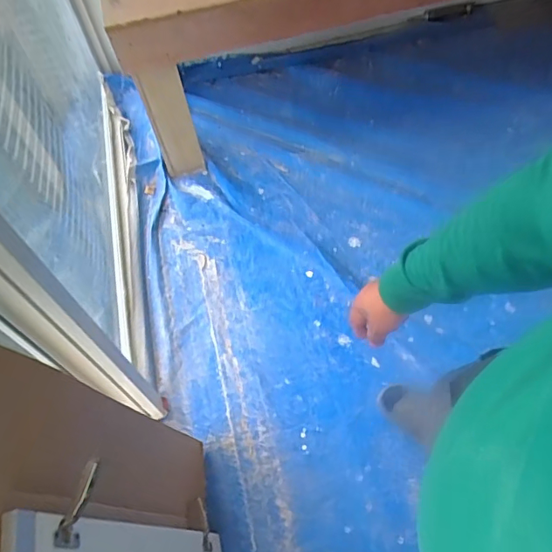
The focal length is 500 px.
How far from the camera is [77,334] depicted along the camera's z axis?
0.919 metres

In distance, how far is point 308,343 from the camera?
149.6cm

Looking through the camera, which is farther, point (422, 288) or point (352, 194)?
point (352, 194)

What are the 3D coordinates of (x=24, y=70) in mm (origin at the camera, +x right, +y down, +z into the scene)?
(-749, -614, 1492)

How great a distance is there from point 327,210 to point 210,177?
48.0cm

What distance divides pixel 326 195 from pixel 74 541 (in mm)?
1354

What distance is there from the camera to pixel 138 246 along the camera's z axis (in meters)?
1.748

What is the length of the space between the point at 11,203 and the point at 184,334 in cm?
76.3

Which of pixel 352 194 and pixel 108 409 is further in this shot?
pixel 352 194

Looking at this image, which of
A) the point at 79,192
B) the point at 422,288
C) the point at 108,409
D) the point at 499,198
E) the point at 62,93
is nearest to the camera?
the point at 499,198

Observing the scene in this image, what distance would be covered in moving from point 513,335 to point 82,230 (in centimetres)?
146.4

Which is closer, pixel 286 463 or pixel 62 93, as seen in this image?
pixel 286 463

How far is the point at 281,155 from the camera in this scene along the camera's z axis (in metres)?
1.914

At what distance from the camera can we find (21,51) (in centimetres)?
149.1

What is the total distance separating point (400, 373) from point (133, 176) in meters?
1.193

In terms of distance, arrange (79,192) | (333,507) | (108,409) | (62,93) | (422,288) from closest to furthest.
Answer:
(422,288)
(108,409)
(333,507)
(62,93)
(79,192)

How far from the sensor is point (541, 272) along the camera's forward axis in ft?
1.468

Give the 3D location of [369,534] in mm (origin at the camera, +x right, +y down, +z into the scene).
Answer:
(226, 628, 1216)

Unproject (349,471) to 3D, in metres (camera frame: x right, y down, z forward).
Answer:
(0.192, 0.509, 1.304)

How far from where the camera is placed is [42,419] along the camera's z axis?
74.6 cm

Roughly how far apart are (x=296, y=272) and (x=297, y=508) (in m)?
0.693

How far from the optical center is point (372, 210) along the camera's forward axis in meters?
1.700

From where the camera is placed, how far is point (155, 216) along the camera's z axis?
71.52 inches
